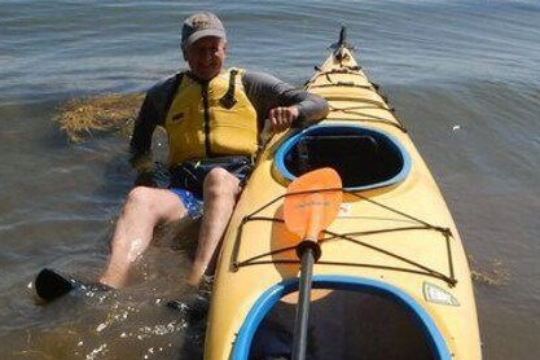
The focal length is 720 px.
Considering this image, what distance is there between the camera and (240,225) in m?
4.16

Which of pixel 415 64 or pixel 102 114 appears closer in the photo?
pixel 102 114

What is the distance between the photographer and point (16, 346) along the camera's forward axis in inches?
161

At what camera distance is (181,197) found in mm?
5154

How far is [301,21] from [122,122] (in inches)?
189

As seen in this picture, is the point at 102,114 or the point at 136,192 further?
the point at 102,114

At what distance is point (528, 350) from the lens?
174 inches

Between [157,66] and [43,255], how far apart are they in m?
4.61

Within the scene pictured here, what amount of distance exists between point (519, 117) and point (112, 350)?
562cm

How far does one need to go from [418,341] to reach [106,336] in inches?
69.2

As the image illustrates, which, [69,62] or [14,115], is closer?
[14,115]

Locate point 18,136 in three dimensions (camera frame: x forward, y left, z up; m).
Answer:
(6.95, 2.49, 0.43)

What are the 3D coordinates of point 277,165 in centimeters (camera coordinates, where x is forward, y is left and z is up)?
(475, -4, 10)

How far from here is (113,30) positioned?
34.6ft

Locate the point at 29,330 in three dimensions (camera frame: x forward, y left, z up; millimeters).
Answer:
(4210, 1442, -905)

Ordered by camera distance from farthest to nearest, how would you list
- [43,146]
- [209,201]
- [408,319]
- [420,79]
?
[420,79] > [43,146] > [209,201] > [408,319]

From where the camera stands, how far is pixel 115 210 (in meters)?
5.78

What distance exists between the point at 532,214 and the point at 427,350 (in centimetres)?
296

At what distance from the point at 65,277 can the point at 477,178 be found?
3.94m

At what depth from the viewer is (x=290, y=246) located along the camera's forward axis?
378 cm

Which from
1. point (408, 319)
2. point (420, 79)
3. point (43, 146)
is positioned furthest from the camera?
point (420, 79)

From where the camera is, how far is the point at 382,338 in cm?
372

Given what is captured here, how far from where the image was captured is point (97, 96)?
8017 mm
